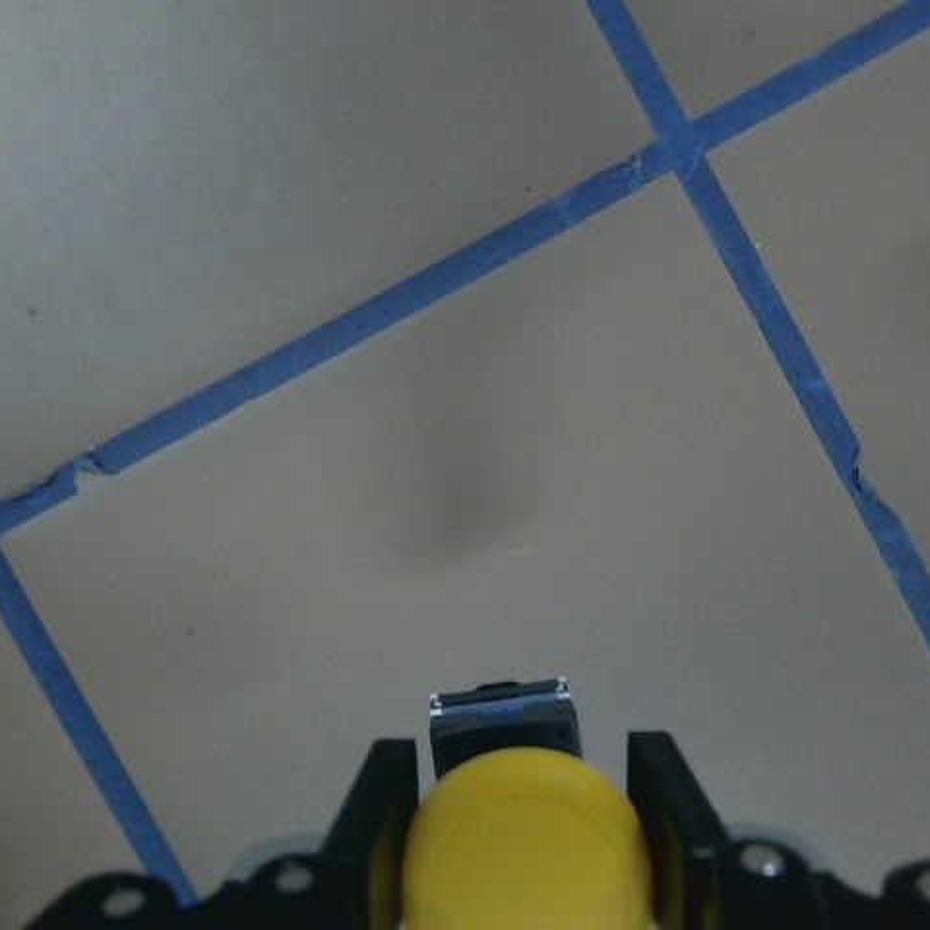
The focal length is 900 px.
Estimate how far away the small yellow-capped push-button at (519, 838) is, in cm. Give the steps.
Physical span ≈ 3.6 cm
Edges: (409, 838), (644, 838)
Span in pixels = 644 - 409 = 235 px
Distance from the camera = focal length * physical span / span in pixels = 900 * 3.6 / 235 = 13.8 cm
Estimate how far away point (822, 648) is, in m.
0.27
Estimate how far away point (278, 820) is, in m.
0.28
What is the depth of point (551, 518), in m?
0.27
